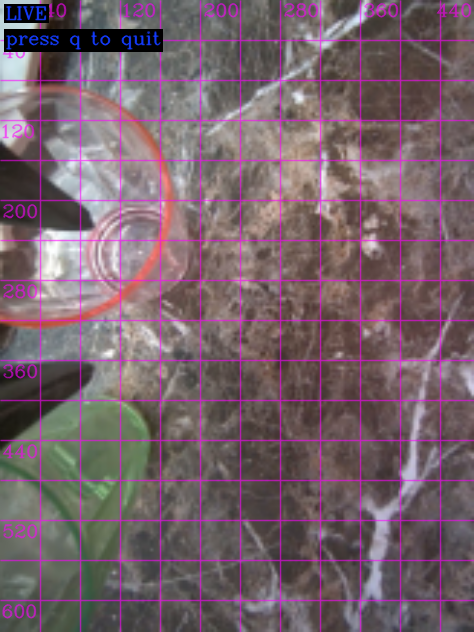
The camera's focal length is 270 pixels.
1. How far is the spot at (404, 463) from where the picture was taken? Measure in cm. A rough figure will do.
Estimated at 18 centimeters.
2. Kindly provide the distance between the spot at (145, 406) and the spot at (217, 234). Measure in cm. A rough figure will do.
Looks like 12 centimeters.
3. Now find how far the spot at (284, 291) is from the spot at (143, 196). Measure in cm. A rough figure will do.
It's about 11 centimeters.
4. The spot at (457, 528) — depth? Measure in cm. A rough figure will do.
Estimated at 18 centimeters.
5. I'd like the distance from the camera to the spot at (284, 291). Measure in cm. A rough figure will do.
Approximately 18 centimeters.
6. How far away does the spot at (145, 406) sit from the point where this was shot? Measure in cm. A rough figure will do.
About 18 centimeters.
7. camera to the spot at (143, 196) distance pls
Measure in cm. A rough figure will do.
The camera is 17 centimeters from the spot at (143, 196).
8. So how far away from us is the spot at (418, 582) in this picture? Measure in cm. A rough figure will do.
Its depth is about 18 centimeters.
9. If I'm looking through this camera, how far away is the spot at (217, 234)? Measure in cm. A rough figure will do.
Estimated at 17 centimeters.
